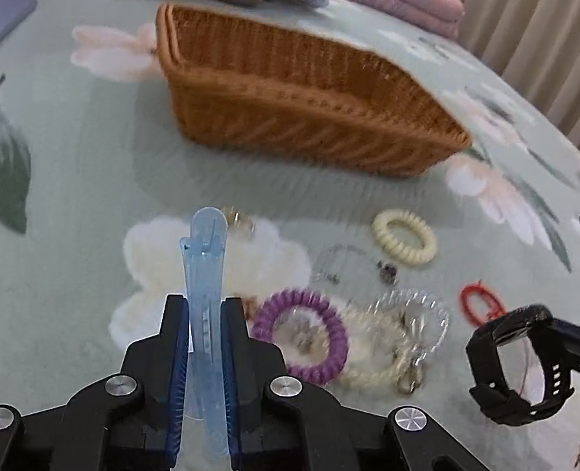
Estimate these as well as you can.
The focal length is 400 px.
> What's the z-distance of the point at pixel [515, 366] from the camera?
25.1 centimetres
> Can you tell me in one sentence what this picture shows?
A robot gripper is over a floral cloth with a translucent blue piece between its black fingers, near scattered hair ties, a curved black object and a brown basket.
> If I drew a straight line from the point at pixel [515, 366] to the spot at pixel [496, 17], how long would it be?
217.4 centimetres
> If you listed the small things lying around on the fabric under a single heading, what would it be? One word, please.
Accessories
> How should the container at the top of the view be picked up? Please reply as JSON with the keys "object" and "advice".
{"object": "brown basket", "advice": "Grip it by the rim or one side wall and lift it steadily, keeping it level."}
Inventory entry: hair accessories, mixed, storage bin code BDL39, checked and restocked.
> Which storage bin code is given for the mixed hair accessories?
The storage bin code is BDL39.
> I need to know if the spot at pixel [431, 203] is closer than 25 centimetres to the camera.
no
